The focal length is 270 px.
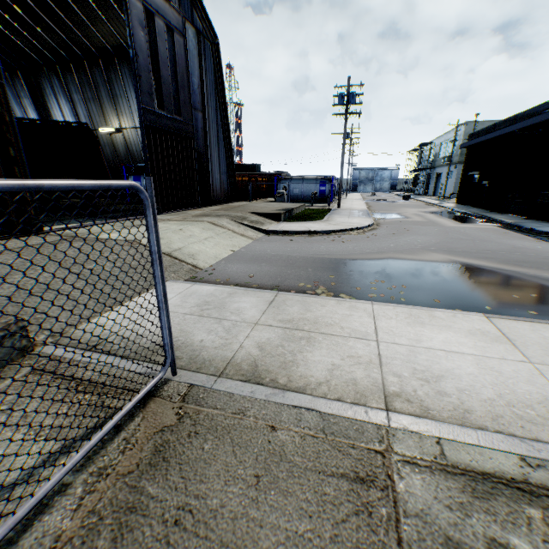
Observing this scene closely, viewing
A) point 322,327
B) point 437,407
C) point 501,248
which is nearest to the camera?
point 437,407

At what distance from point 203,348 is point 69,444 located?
167 centimetres

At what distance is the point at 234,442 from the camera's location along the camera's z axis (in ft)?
7.95

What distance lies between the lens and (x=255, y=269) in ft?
25.8

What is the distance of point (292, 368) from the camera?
3383 mm

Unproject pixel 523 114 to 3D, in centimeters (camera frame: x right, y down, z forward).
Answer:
(1844, -1184, 2031)

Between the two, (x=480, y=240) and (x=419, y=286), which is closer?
(x=419, y=286)

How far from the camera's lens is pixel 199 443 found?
241 cm

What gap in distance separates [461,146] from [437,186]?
2341 centimetres

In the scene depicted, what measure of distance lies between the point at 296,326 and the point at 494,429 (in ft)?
8.41

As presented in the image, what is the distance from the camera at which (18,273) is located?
17.4 ft

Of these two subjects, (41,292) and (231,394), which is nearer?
(231,394)

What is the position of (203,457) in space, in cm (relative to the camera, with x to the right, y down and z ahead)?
(-59, 152, 229)

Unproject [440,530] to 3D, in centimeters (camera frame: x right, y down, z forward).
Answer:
(110, 169, 181)

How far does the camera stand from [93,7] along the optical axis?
17.6 metres

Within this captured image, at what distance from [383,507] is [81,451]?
229 centimetres

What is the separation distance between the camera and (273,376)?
325cm

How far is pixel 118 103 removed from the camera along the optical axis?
74.7 ft

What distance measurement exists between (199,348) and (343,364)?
6.34 feet

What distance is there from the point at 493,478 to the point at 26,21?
32.1 m

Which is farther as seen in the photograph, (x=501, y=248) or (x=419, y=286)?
(x=501, y=248)

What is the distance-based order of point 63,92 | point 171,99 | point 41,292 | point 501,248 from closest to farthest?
point 41,292 < point 501,248 < point 171,99 < point 63,92

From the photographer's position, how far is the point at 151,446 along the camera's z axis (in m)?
2.38
